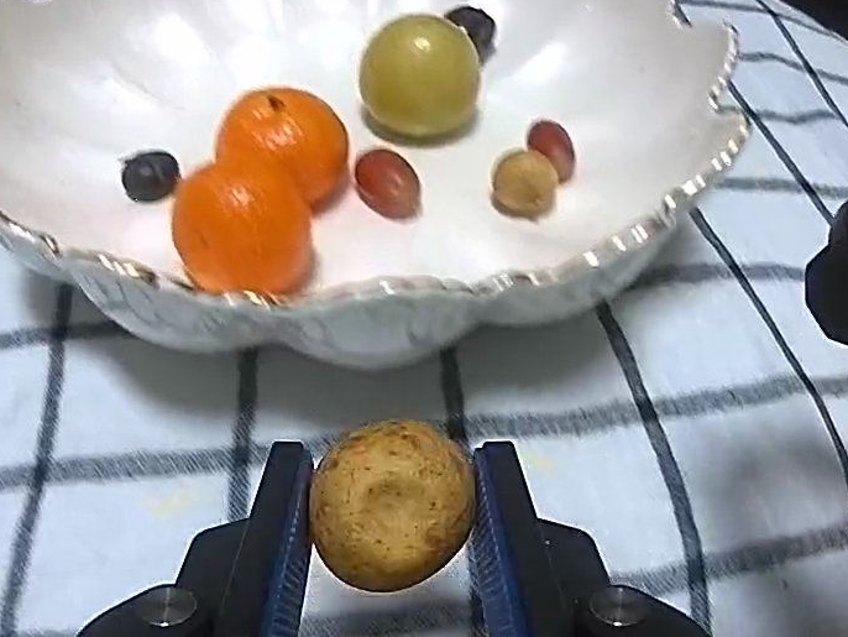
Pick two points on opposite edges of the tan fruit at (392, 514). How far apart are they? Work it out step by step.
Physical span ≈ 2.6 cm
Edges: (392, 421), (392, 593)
Span in the image = 593 − 421 = 172 px
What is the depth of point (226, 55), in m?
0.339
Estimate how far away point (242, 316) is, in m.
0.171
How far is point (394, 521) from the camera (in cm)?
10.3
